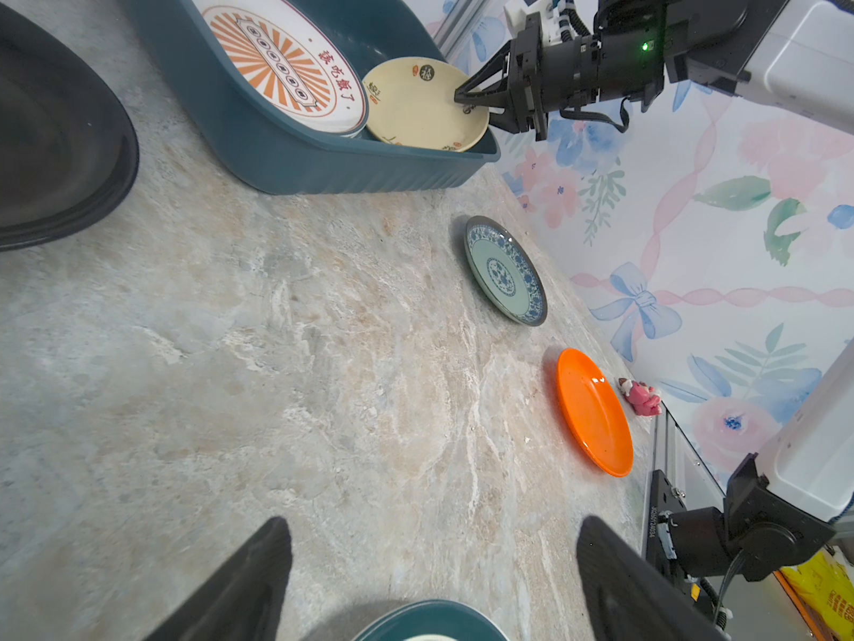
The approach depth from the fingertips to the blue-green patterned plate @ (x=434, y=619) is about 42 millimeters.
To line the gripper up with the black plate @ (x=36, y=139), it needs to move 203 millimeters to the left.
The photo places the pale yellow plate @ (x=416, y=116) at a depth of 416 millimeters.
Lining my fingers up with the blue-green patterned plate @ (x=434, y=619) takes a sideways move of 3 millimeters to the left.
You point straight at the pale yellow plate @ (x=416, y=116) after moving 27 millimeters to the left and 103 millimeters up.
On the wrist cam picture, the blue-green patterned plate @ (x=434, y=619) is away from where the fingers aim, vertically, by 128 millimeters down.
